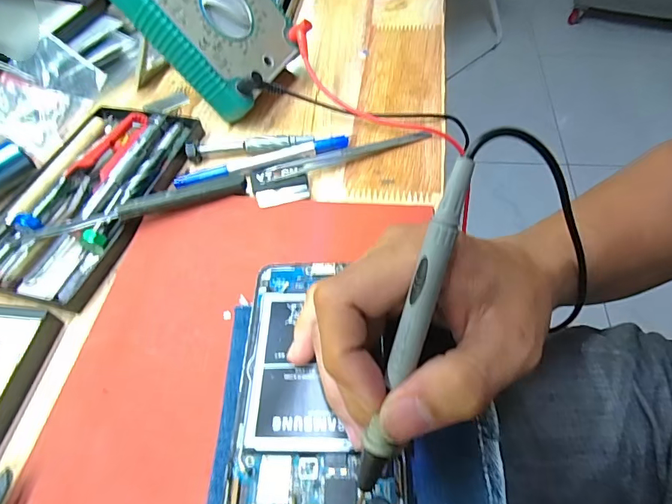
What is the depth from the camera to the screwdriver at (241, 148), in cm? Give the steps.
Edge pixels: (186, 152), (313, 140)
True size parallel to the image plane ≈ 9.8 cm
Size in pixels = √((313 − 186)² + (152 − 140)²) = 128 px
Focal length ≈ 420 px
Depth = focal length × true size / size in pixels = 420 × 9.8 / 128 = 32.2 cm
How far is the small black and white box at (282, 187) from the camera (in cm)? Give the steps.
Edge pixels: (247, 188), (308, 178)
True size parallel to the image plane ≈ 4.4 cm
Size in pixels = √((308 − 247)² + (188 − 178)²) = 62 px
Depth = focal length × true size / size in pixels = 420 × 4.4 / 62 = 29.8 cm
